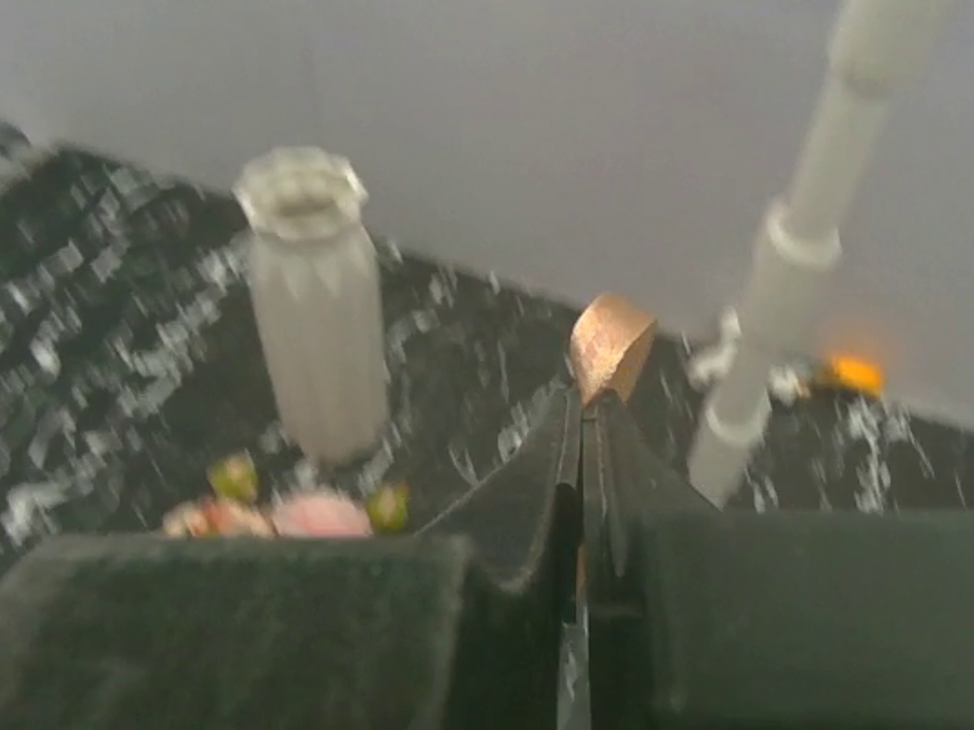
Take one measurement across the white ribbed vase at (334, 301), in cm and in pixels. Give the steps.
Physical size ≈ 7.8 cm
Edges: (255, 314), (378, 294)
Size in the image = √((378 − 255)² + (314 − 294)²) = 125 px
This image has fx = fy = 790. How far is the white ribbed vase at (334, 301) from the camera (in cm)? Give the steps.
Depth = focal length × physical size ÷ size in the image = 790 × 7.8 ÷ 125 = 49.3 cm
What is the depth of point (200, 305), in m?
0.696
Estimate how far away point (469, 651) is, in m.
0.039
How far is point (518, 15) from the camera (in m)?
0.584
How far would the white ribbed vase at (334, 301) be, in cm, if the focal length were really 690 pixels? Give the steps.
Depth = focal length × physical size ÷ size in the image = 690 × 7.8 ÷ 125 = 43.1 cm
